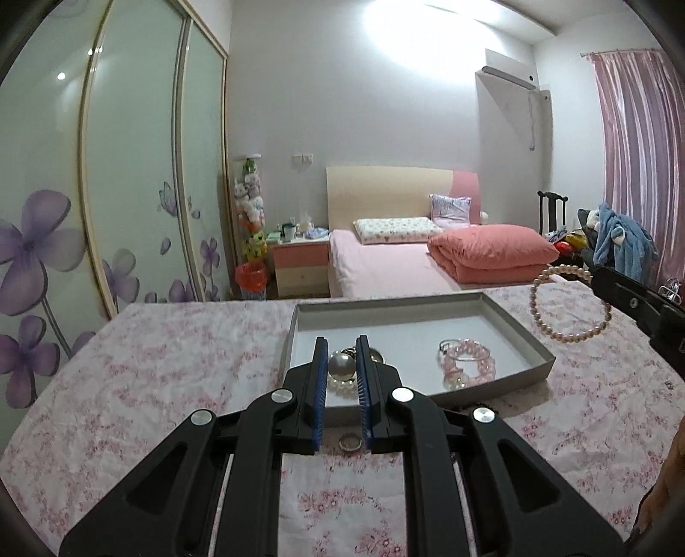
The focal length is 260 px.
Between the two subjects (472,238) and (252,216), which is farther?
(252,216)

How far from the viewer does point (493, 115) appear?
6.668ft

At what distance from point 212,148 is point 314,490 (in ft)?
7.101

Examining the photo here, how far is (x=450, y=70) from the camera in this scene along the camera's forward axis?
1.845 metres

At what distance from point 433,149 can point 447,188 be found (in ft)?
1.265

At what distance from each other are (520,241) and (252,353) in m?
1.427

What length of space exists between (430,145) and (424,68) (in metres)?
0.826

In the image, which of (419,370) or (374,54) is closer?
(419,370)

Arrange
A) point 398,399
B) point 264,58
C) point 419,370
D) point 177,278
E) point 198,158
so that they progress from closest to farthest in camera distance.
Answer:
point 398,399 → point 419,370 → point 177,278 → point 198,158 → point 264,58

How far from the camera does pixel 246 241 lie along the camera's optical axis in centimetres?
211.6

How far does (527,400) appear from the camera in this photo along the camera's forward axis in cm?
22.5

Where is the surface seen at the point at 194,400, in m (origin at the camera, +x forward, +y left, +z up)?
(0.249, 0.172, -0.142)

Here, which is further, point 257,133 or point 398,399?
point 257,133

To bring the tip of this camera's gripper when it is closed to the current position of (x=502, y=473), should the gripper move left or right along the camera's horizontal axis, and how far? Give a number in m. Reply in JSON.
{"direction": "right", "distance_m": 0.037}

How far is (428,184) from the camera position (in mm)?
2184

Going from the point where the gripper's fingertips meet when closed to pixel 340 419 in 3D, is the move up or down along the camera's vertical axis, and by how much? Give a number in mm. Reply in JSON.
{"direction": "down", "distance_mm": 98}

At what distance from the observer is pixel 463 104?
198.3 cm

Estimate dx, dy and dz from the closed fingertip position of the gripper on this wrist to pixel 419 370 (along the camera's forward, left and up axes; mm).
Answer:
(171, -96, -78)

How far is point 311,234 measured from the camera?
6.824 feet

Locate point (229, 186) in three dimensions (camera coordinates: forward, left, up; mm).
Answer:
(2020, 959, 787)

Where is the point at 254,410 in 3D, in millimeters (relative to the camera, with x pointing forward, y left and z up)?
(65, 25, -37)

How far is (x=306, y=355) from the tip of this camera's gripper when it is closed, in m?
0.219

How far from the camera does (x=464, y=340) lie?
1.086ft

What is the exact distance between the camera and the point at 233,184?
2.005 metres

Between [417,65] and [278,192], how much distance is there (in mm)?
1822

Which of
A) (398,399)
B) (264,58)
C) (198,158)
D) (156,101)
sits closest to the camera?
(398,399)

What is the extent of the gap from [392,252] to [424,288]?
0.534m
